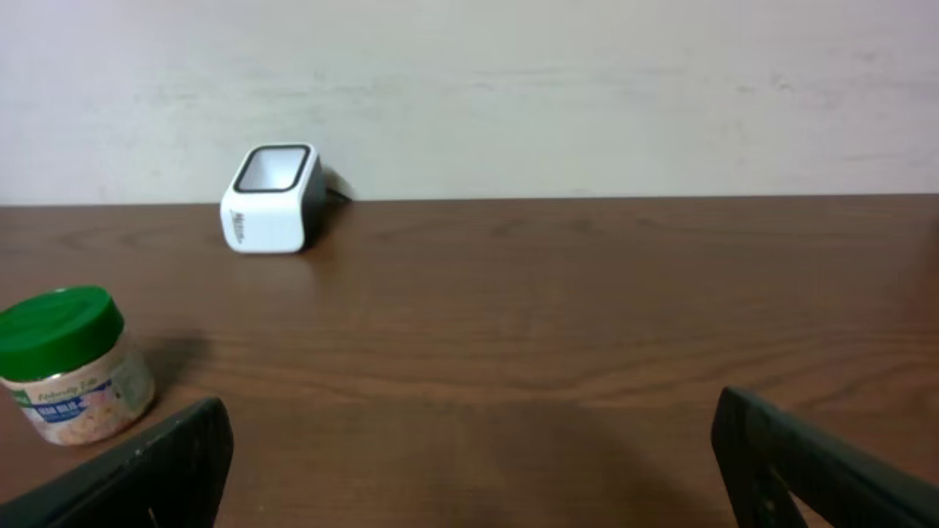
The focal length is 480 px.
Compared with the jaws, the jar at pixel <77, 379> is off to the left.
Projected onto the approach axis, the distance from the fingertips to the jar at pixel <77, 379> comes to 151mm.
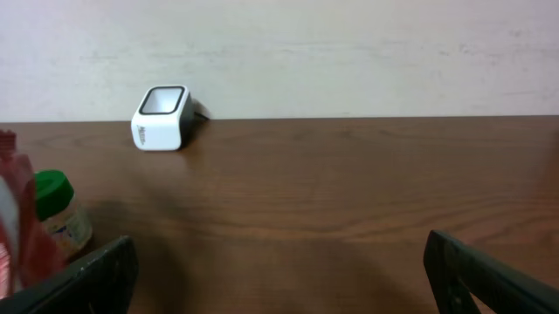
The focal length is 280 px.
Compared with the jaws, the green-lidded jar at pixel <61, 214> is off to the left.
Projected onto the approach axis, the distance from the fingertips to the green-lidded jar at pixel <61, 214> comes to 163mm.
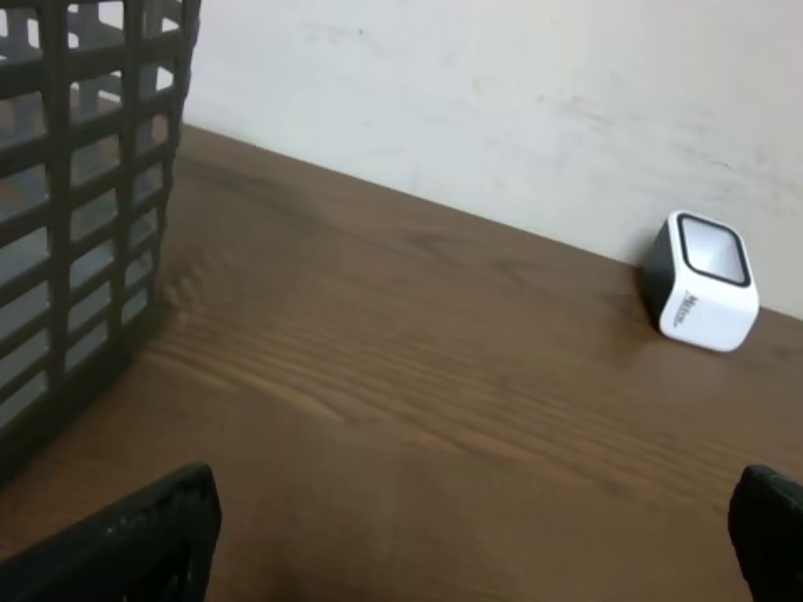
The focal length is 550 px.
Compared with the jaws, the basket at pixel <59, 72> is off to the left.
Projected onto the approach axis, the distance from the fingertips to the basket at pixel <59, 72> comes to 100mm.
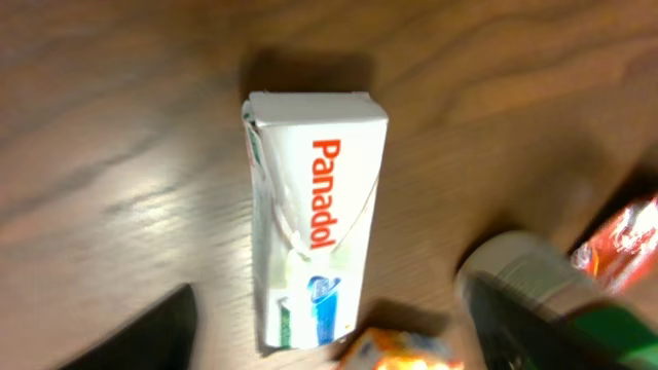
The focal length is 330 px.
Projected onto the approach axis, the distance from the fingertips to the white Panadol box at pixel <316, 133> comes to 35mm.
